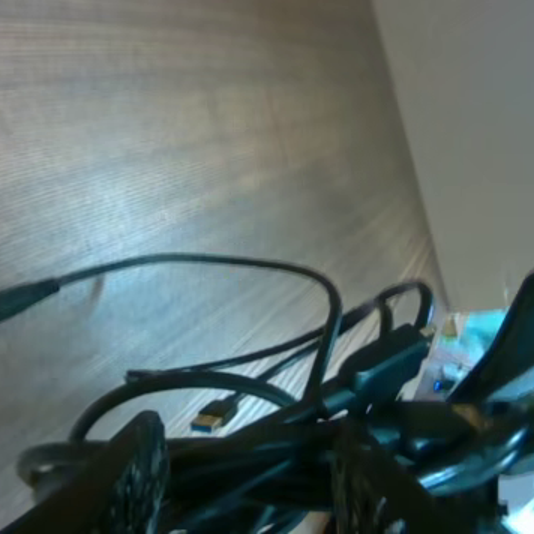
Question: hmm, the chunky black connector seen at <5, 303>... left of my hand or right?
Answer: left

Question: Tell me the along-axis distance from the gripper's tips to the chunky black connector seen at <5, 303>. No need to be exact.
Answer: approx. 6 inches

